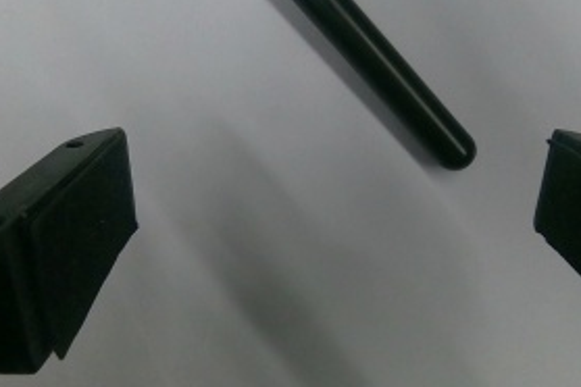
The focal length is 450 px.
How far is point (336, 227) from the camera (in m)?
0.135
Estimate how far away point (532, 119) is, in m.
0.139
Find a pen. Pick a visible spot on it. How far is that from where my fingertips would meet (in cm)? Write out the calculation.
Where the fingertips would meet: pixel (332, 163), depth ≈ 11.2 cm
Pen: pixel (413, 100), depth ≈ 12.2 cm
Ahead = object depth - fingertip depth = 12.2 - 11.2 = 1.0 cm
Right of the fingertips ≈ 2.3 cm
Down from the fingertips ≈ -1.6 cm
Total distance = √(ahead² + right² + down²) = √(1.0² + 2.3² + (-1.6)²) = 3.0 cm
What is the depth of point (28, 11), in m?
0.122
